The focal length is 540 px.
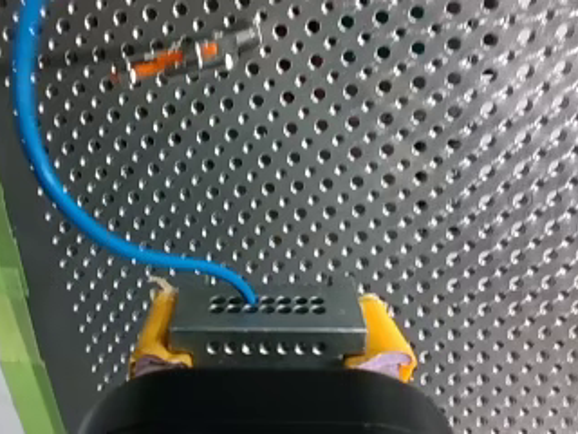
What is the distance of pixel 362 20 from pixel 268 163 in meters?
0.106

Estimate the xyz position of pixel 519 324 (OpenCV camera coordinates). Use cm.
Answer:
(16.0, 7.5, 38.7)

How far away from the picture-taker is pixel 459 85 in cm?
33.4

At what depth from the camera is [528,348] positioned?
393 mm

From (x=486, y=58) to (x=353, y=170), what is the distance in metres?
0.101

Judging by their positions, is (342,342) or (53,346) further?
(53,346)

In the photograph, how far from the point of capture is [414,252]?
1.235ft

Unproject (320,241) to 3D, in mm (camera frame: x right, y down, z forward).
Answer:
(22, 17, 382)

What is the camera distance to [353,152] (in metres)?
0.360

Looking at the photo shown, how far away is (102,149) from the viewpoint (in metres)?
0.377

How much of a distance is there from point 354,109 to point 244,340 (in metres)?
0.260

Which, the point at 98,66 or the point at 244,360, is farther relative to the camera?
the point at 98,66

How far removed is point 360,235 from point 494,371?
0.468 ft

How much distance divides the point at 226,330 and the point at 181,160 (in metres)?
0.280

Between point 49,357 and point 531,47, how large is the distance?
16.78 inches

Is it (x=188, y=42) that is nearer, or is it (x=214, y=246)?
(x=188, y=42)

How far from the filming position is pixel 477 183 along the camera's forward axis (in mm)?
354

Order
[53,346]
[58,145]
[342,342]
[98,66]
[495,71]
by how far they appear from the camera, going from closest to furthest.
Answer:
[342,342], [495,71], [98,66], [58,145], [53,346]

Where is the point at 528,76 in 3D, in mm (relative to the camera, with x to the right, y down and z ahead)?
(139, -81, 328)

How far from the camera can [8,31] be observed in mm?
355

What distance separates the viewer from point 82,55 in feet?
1.162

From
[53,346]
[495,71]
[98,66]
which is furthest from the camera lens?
[53,346]

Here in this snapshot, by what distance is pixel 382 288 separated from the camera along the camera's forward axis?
390 mm
